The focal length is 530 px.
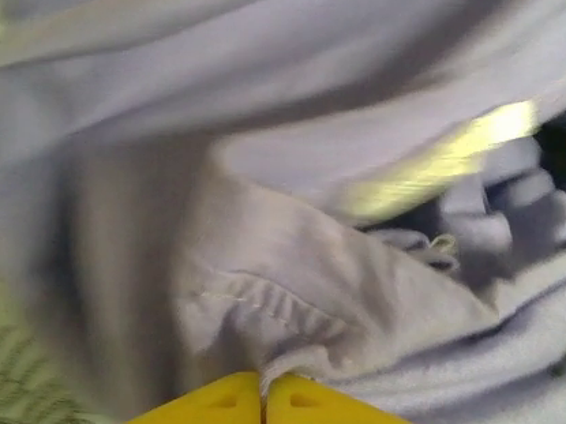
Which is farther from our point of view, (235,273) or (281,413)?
(235,273)

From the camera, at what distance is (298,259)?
0.104 meters

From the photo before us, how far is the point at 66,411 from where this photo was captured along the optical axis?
0.162 meters

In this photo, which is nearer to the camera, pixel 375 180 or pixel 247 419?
pixel 247 419

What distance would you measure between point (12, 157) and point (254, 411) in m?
0.130

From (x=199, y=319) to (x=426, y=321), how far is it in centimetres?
4.4

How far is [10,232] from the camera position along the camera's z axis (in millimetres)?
167

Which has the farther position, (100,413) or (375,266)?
(100,413)

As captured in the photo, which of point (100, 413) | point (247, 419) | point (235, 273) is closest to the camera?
point (247, 419)

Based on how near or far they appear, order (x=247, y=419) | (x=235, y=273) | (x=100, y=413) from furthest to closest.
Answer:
1. (x=100, y=413)
2. (x=235, y=273)
3. (x=247, y=419)

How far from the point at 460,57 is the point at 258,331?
0.078 meters

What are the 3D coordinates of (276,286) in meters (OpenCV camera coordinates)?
(-0.001, 0.014, 0.103)

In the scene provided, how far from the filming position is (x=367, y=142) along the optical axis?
0.385 ft

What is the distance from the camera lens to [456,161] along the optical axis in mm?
122

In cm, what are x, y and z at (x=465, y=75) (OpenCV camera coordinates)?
(4.2, -3.1, 12.4)

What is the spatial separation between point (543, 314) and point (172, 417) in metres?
0.087

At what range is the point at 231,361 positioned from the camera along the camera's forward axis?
0.334 feet

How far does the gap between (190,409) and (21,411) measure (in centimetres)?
11.1

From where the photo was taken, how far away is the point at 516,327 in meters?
0.119

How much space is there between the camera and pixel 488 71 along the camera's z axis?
0.410ft

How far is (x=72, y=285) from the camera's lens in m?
0.165

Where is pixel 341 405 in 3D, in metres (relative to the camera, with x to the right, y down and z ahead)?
(0.008, 0.028, 0.078)
